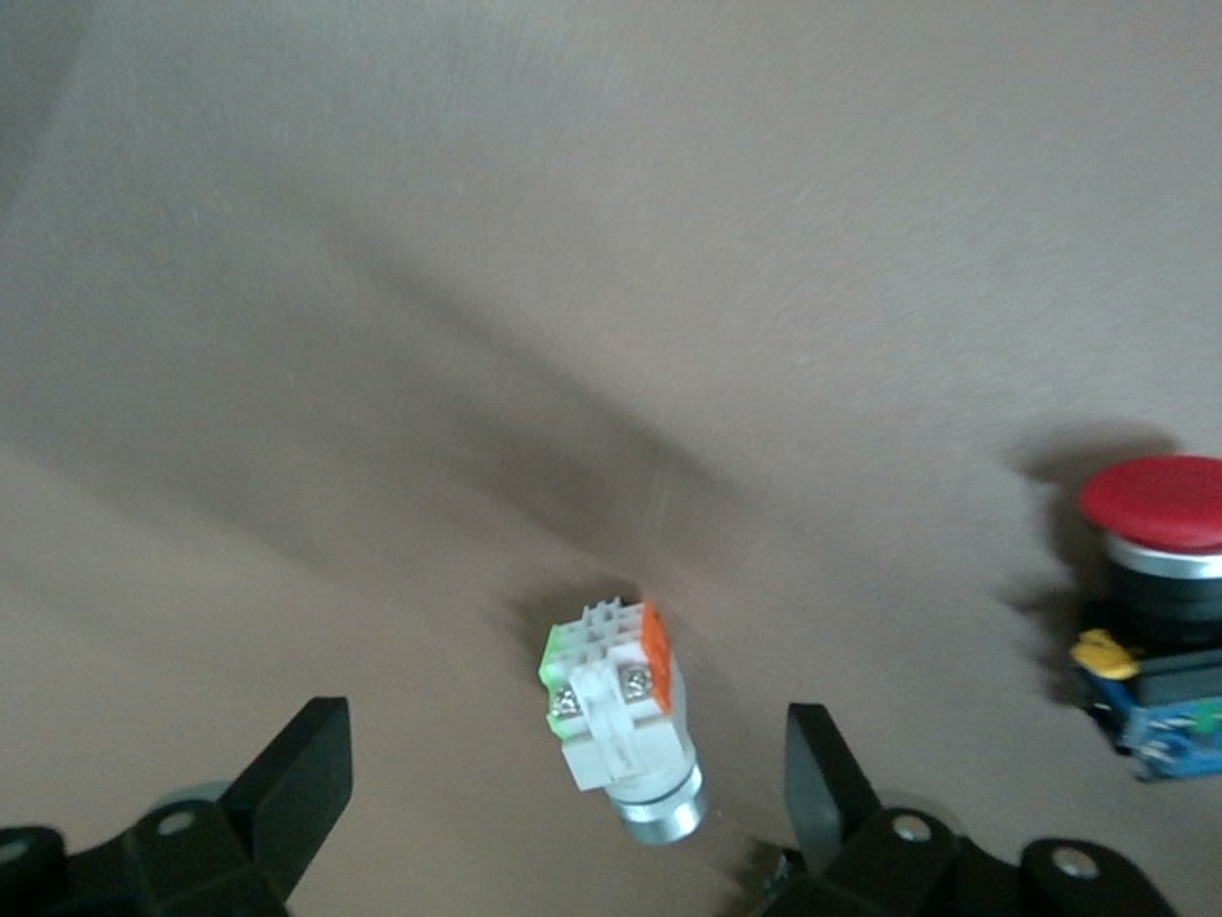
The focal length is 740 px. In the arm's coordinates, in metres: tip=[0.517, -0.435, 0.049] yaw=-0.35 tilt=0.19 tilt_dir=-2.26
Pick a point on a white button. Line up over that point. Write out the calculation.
White button: at (621, 717)
Spot straight below the gripper: (580, 694)
Gap right in the picture ≈ 0.010 m
Gap up in the picture ≈ -0.006 m
Picture right, in the arm's axes = (cos(yaw), sin(yaw)) = (cos(-0.35), sin(-0.35)) = (0.939, -0.343)
Picture up, in the arm's axes = (-sin(yaw), cos(yaw)) = (0.343, 0.939)
Move = gap right × picture right + gap up × picture up = 0.010 × (0.939, -0.343) + (-0.006) × (0.343, 0.939) = (0.007, -0.009) m
Target = tip + move = (0.517, -0.435) + (0.007, -0.009) = (0.524, -0.444) m
Distance to move = √(0.007² + (-0.009)²) = 0.011 m
Lined up before the move (within 0.02 m)? 0.011 < 0.02, so yes
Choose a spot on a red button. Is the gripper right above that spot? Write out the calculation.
Red button: at (1163, 583)
Spot straight below the gripper: (580, 694)
Gap right in the picture ≈ 0.139 m
Gap up in the picture ≈ 0.028 m
Picture right, in the arm's axes = (cos(yaw), sin(yaw)) = (cos(-0.35), sin(-0.35)) = (0.939, -0.343)
Picture up, in the arm's axes = (-sin(yaw), cos(yaw)) = (0.343, 0.939)
Move = gap right × picture right + gap up × picture up = 0.139 × (0.939, -0.343) + 0.028 × (0.343, 0.939) = (0.140, -0.021) m
Target = tip + move = (0.517, -0.435) + (0.140, -0.021) = (0.657, -0.456) m
Distance to move = √(0.140² + (-0.021)²) = 0.142 m
Lined up (within 0.02 m)? 0.142 ≥ 0.02, so no
